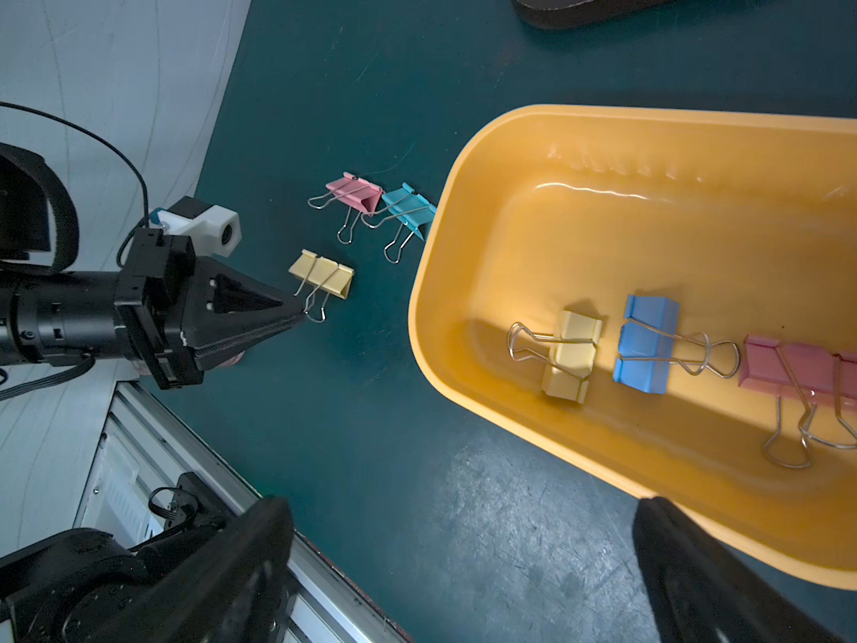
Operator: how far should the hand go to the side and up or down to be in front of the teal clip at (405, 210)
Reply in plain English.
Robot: In the wrist camera view, aligning the jaws with the teal clip at (405, 210) takes a move of 44 mm left and 22 mm up.
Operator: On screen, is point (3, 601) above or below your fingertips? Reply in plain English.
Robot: Point (3, 601) appears below the fingertips in the picture.
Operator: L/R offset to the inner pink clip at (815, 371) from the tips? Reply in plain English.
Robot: Measured sideways from the fingers, the position of the inner pink clip at (815, 371) is 180 mm right.
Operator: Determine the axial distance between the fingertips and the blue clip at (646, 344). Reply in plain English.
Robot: The axial distance from the jaws to the blue clip at (646, 344) is 123 mm.
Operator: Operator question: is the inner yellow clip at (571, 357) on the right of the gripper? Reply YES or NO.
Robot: YES
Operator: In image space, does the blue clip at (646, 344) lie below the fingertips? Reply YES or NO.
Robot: NO.
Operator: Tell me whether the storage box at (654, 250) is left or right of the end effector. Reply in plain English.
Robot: To bring the tool in line with the storage box, nudge it right.
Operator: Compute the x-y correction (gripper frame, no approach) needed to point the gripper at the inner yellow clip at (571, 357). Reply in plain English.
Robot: The sideways and vertical offset from the gripper's axis to the inner yellow clip at (571, 357) is 76 mm right and 39 mm down.
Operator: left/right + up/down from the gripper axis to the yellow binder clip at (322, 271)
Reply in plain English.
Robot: Aligning the claw with the yellow binder clip at (322, 271) in the gripper frame takes 123 mm left and 28 mm down.
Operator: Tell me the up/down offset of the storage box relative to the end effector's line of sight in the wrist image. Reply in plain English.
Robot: The up/down offset of the storage box from the tool axis, in the gripper frame, is 19 mm up.
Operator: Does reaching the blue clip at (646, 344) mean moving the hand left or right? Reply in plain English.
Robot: The blue clip at (646, 344) is positioned to the gripper's right.
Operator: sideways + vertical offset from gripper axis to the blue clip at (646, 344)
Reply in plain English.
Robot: To center the blue clip at (646, 344) on the tool axis, the gripper moves 114 mm right and 22 mm down.
